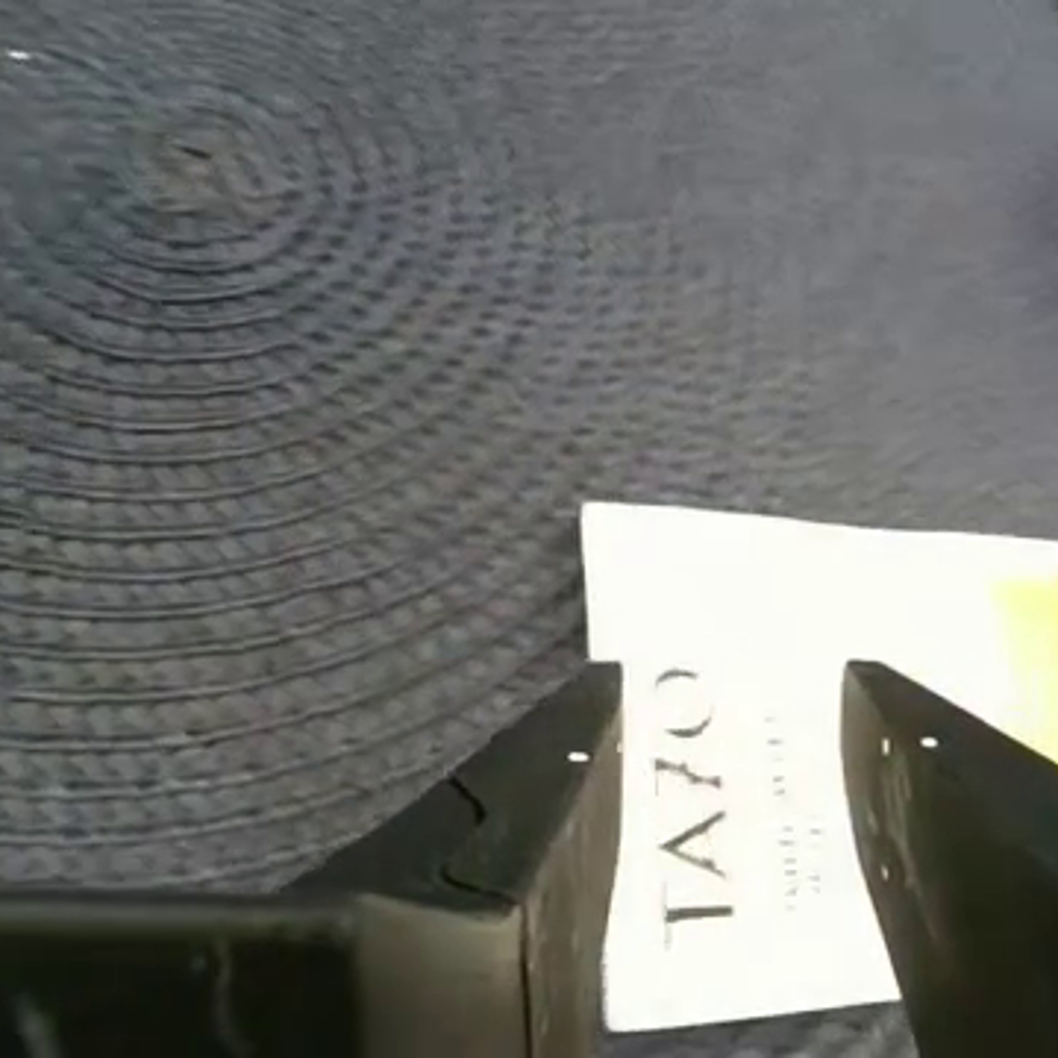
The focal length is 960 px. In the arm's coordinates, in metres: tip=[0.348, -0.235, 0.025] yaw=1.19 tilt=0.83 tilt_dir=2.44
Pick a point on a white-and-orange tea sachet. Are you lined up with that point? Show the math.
White-and-orange tea sachet: pixel (827, 636)
Going straight down, the gripper lands at: (650, 738)
Gap right in the picture ≈ 0.027 m
Gap up in the picture ≈ 0.017 m
Picture right, in the arm's axes = (cos(yaw), sin(yaw)) = (cos(1.19), sin(1.19)) = (0.372, 0.928)
Picture up, in the arm's axes = (-sin(yaw), cos(yaw)) = (-0.928, 0.372)
Move = gap right · picture right + gap up · picture up = 0.027 · (0.372, 0.928) + 0.017 · (-0.928, 0.372) = (-0.006, 0.031) m
Goal = tip + move = (0.348, -0.235) + (-0.006, 0.031) = (0.342, -0.204) m
Length of the move = √((-0.006)² + 0.031²) = 0.032 m
Lined up (within 0.02 m)? 0.032 ≥ 0.02, so no
